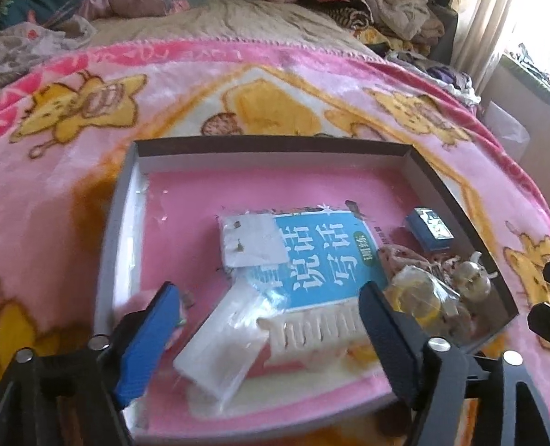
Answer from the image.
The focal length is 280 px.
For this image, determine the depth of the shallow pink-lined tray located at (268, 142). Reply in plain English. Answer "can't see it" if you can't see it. Seen from the camera, the shallow pink-lined tray located at (268, 142) lies at a depth of 25.9 centimetres.
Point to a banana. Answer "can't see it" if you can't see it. can't see it
